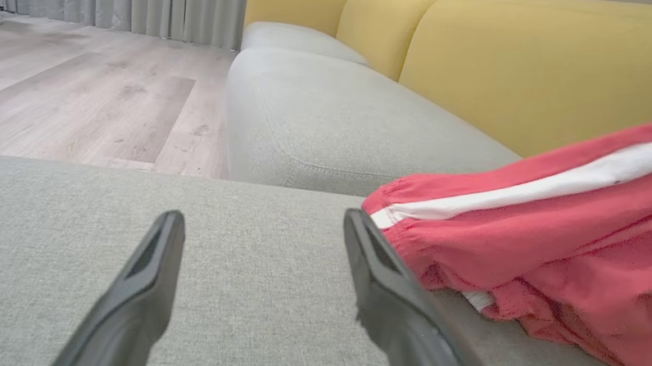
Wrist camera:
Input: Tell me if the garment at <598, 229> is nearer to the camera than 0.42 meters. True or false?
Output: True.
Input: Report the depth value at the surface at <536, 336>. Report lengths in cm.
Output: 28.1 centimeters.
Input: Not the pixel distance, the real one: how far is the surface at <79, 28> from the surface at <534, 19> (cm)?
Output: 323.3 centimeters.
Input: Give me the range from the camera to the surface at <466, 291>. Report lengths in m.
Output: 0.265 meters.
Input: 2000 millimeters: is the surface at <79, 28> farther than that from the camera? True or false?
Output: True.
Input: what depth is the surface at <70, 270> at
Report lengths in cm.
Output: 22.7 centimeters.
